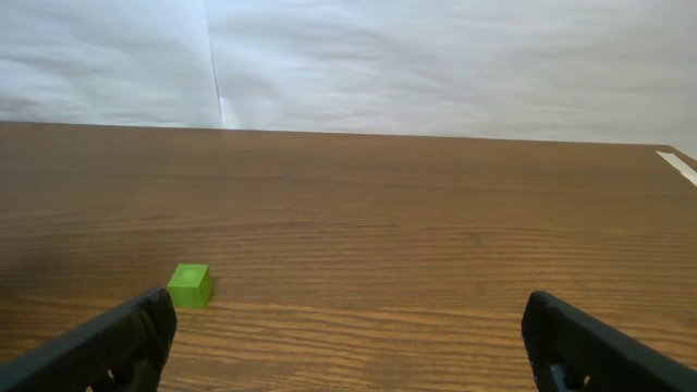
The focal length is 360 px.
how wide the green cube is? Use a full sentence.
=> The estimated width of the green cube is 0.036 metres.
